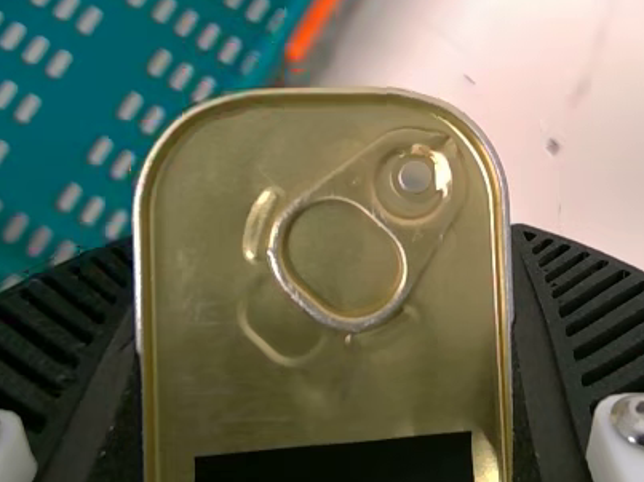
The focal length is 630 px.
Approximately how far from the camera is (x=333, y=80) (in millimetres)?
319

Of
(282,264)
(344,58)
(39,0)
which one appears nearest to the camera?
(282,264)

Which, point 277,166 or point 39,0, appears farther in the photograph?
point 39,0

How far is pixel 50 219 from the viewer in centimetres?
44.6

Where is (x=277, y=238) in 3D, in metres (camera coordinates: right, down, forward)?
(-0.007, -0.001, 0.097)

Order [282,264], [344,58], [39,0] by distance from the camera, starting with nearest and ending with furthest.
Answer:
1. [282,264]
2. [344,58]
3. [39,0]

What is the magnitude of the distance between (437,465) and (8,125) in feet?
1.411

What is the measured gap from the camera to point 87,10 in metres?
0.444

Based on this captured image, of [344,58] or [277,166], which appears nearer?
[277,166]

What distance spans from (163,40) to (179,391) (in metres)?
0.399

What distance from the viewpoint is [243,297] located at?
0.098 m

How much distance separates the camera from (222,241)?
0.097 meters

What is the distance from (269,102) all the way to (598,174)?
0.930 feet

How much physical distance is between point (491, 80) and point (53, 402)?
0.954 ft

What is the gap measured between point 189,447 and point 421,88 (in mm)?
260

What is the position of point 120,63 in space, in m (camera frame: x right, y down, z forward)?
(-0.142, -0.127, 0.447)

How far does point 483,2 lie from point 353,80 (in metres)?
0.085

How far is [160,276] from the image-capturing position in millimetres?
97

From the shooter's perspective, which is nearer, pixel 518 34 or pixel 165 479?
pixel 165 479

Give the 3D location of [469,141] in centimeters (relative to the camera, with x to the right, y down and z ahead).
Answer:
(2.4, -1.6, 9.8)

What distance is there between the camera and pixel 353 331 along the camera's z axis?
0.321 feet

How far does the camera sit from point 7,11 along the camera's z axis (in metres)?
0.440

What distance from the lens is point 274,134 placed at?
9.7cm
